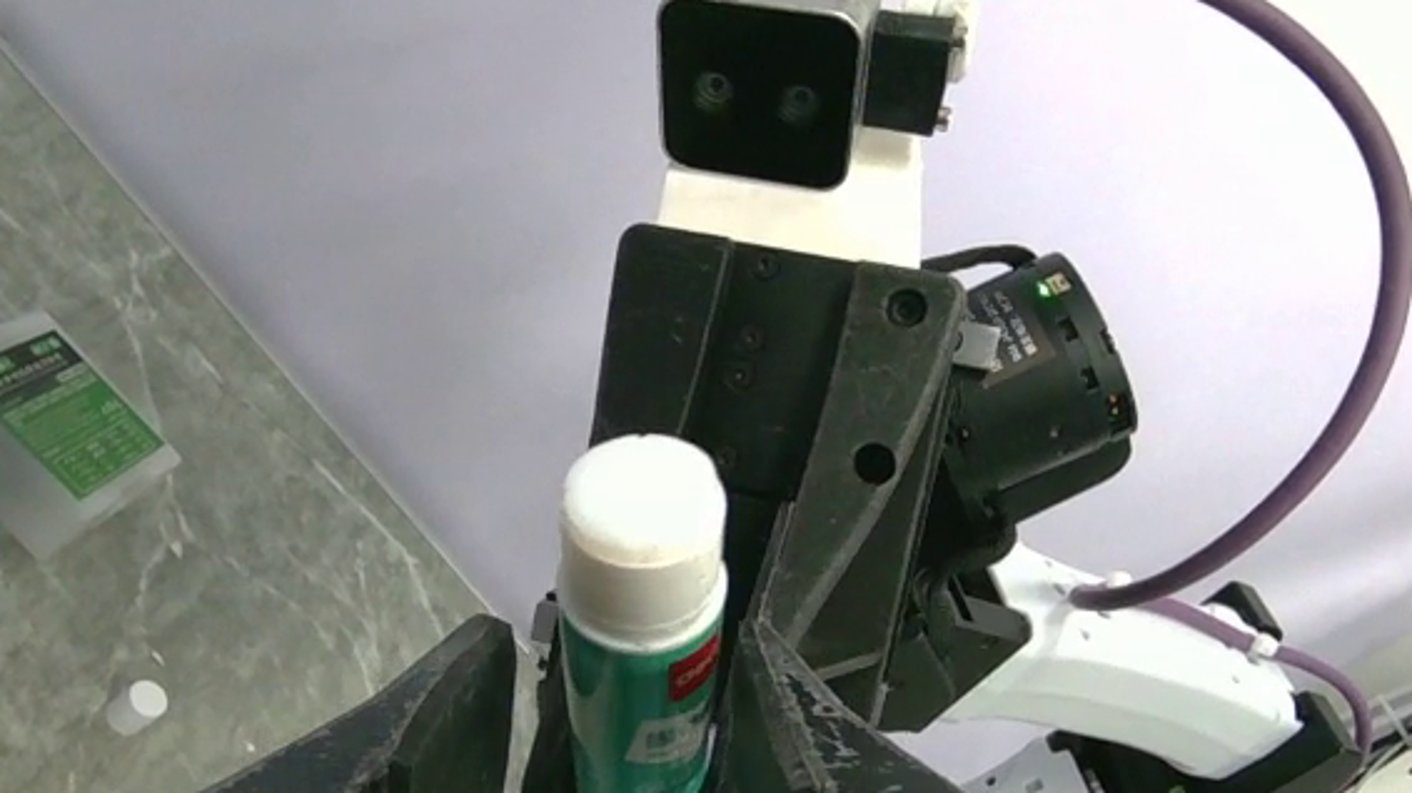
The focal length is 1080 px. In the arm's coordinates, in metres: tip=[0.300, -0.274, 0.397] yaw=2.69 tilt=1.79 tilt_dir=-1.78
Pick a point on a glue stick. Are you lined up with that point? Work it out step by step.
Glue stick: pixel (642, 517)
Going straight down, the gripper lands: below the image
Offset right in the image ≈ -0.023 m
Offset up in the image ≈ -0.023 m (measured parallel to the ground, though from here the point appears above the landing spot)
Image right, in the arm's axes = (cos(yaw), sin(yaw)) = (cos(2.69), sin(2.69)) = (-0.900, 0.436)
Image up, in the arm's axes = (-sin(yaw), cos(yaw)) = (-0.436, -0.900)
Move = offset right × image right + offset up × image up = -0.023 × (-0.900, 0.436) + (-0.023) × (-0.436, -0.900) = (0.031, 0.011) m
Goal = tip + move = (0.300, -0.274) + (0.031, 0.011) = (0.331, -0.263) m
Distance to move = √(0.031² + 0.011²) = 0.033 m
Lined up (within 0.02 m)? 0.033 ≥ 0.02, so no
